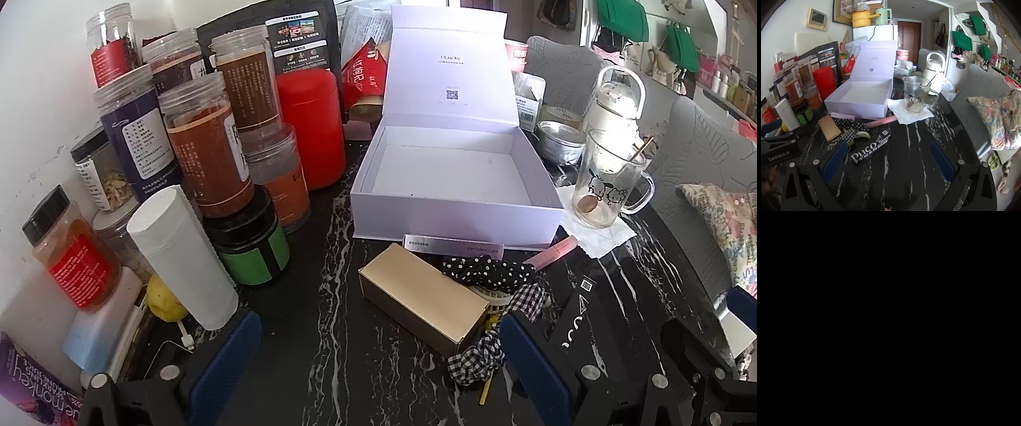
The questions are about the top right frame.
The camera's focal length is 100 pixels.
Question: Which lies at the greater depth: the black PUCO box at (869, 148) or the open lilac box at (860, 98)?
Answer: the open lilac box

Question: Q: distance between the pink tube at (881, 122) and the black PUCO box at (869, 148)? Round it.
Answer: 4 inches

Question: So how far away from us is the gold box at (829, 128) in this picture? Round it.
Answer: 9 inches

Question: The spot at (849, 81) — depth? Round it.
Answer: 19 inches

